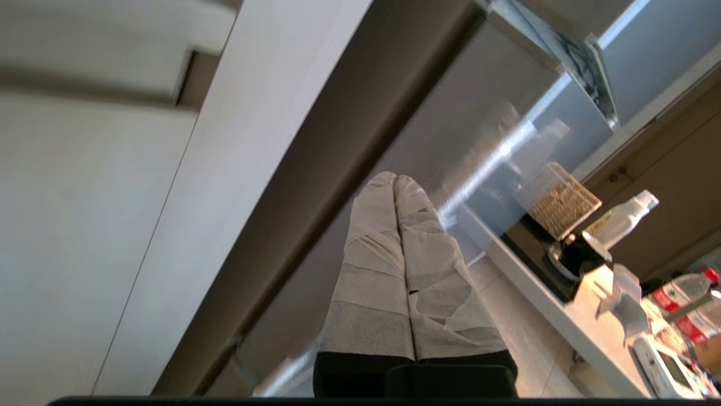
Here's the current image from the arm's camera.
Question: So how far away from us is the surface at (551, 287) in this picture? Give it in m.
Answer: Looks like 0.802 meters.

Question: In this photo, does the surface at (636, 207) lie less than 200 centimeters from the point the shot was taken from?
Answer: yes

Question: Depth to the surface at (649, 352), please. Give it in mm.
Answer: Around 773 millimeters.

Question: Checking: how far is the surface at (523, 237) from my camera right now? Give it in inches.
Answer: 36.2 inches, roughly.

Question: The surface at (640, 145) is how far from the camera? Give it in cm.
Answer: Close to 200.8 centimeters.

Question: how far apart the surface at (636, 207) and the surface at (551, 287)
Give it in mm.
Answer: Roughly 407 millimeters.

